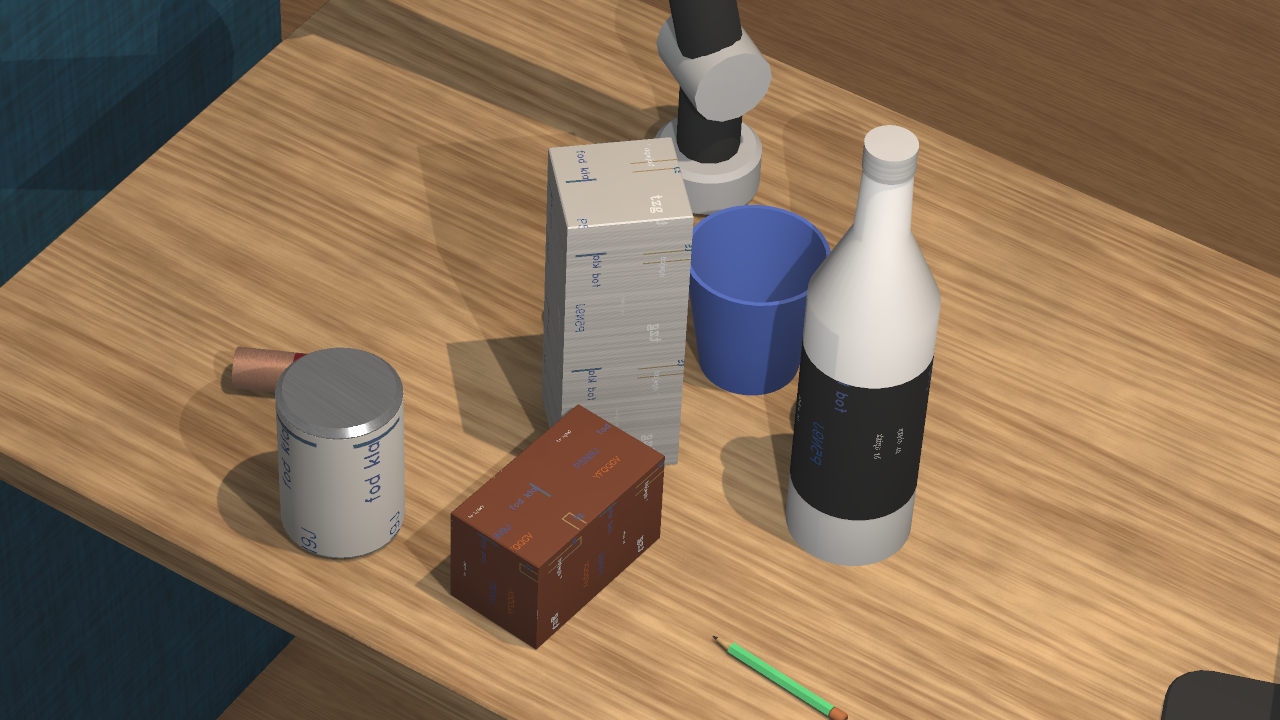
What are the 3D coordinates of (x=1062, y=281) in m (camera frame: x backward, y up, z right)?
(-2.330, 0.051, 0.273)

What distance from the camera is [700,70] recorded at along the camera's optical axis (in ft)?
7.47

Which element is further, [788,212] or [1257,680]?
[788,212]

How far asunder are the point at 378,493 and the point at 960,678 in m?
0.35

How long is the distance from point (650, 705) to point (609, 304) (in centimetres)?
23.3

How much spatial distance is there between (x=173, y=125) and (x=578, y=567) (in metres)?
0.75

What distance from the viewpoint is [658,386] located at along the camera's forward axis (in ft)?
7.05

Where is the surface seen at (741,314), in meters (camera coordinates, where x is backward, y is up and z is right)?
(-2.181, 0.028, 0.061)

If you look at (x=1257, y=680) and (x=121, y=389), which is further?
(x=121, y=389)

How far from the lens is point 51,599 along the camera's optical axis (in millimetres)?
2834

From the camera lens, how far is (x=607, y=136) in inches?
95.06

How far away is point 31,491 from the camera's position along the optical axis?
2.20m

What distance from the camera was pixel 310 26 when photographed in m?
2.48

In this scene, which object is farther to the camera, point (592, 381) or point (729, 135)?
point (729, 135)

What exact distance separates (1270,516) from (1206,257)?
230 mm

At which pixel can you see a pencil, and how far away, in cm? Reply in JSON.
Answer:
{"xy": [782, 680], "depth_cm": 207.2}

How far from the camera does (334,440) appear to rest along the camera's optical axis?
206.0cm

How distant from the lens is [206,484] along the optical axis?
217.4 cm
